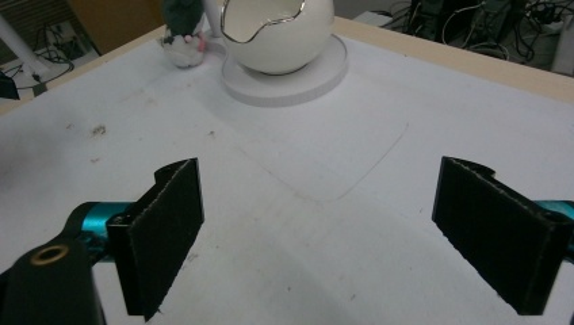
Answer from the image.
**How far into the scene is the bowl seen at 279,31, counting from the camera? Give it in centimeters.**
~29.6 cm

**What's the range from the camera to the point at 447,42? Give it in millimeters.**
~1496 mm

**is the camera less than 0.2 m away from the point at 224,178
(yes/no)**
No

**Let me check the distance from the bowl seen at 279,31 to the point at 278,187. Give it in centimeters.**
~15.7 cm

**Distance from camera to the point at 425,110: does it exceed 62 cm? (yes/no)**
No

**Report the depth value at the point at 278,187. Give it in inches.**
~10.5 in

